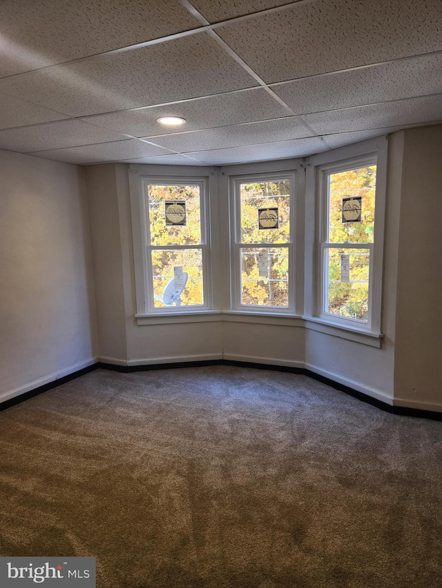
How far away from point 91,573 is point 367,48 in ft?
8.76

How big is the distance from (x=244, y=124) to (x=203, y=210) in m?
1.72

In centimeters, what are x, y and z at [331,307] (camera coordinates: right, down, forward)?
(116, 14, 383)

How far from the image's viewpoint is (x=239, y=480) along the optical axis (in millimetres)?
2330

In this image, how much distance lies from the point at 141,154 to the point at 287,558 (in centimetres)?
340

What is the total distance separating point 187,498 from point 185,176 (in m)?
3.29

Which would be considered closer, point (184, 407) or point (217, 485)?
point (217, 485)

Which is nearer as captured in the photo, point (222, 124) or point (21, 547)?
point (21, 547)

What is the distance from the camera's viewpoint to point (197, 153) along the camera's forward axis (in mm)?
3574

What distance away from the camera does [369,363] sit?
338cm

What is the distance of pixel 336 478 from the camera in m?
2.34

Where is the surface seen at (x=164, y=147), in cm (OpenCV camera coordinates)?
(-51, -133, 333)

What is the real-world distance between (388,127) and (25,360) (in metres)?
3.83

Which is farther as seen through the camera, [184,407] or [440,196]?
[184,407]

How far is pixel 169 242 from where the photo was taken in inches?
169

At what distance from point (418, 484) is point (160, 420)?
1956mm

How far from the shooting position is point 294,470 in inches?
95.4

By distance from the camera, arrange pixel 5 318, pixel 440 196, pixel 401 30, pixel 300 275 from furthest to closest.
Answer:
pixel 300 275 → pixel 5 318 → pixel 440 196 → pixel 401 30

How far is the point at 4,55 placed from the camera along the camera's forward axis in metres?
1.59

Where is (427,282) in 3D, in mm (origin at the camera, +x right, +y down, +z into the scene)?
(1677, -90, 2975)

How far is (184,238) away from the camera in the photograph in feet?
14.2

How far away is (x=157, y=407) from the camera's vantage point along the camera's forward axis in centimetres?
338

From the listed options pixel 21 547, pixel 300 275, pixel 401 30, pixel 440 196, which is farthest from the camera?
pixel 300 275
